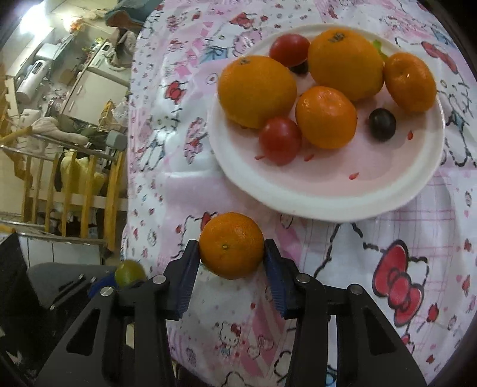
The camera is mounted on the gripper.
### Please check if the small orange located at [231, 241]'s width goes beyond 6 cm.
nope

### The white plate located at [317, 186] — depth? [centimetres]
approximately 11.0 cm

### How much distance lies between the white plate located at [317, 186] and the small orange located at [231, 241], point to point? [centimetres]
approximately 6.4 cm

